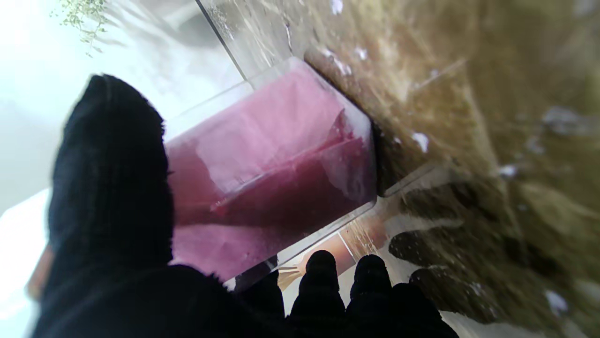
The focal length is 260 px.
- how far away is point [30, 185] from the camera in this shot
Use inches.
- 19.1 in
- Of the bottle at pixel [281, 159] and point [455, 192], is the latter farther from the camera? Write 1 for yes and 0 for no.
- 0
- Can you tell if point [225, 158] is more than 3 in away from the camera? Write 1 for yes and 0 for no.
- 1
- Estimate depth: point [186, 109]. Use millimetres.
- 525 mm
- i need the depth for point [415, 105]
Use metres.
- 0.061 m
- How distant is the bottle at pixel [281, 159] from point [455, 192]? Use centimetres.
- 5.1 cm
